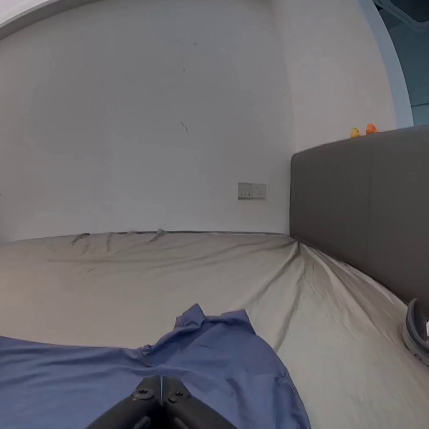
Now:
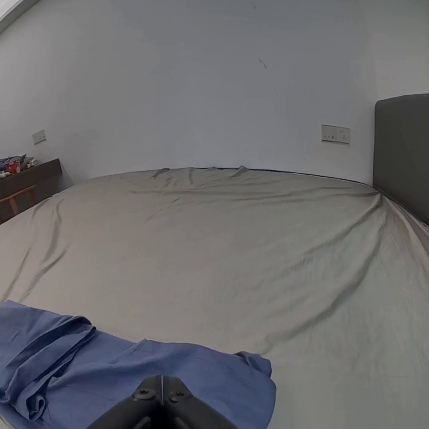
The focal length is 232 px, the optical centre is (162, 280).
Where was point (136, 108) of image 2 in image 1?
[59, 171]
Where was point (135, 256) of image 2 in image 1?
[46, 336]
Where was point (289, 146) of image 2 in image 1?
[206, 206]
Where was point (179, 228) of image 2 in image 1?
[91, 302]
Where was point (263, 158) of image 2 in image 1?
[181, 220]
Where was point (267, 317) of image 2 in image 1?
hidden
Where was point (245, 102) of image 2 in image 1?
[165, 166]
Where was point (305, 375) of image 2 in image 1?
out of view
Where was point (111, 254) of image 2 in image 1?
[22, 333]
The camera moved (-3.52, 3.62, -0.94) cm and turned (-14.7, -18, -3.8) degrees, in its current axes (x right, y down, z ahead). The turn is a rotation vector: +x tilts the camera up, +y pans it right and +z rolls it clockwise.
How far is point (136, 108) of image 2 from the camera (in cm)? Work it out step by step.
Match in image 1: (59, 171)
Lens distortion: too large to triangulate
Depth ≈ 122.7 cm
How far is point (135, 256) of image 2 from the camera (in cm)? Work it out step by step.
Match in image 1: (46, 336)
Lens distortion: too large to triangulate
Depth ≈ 50.5 cm
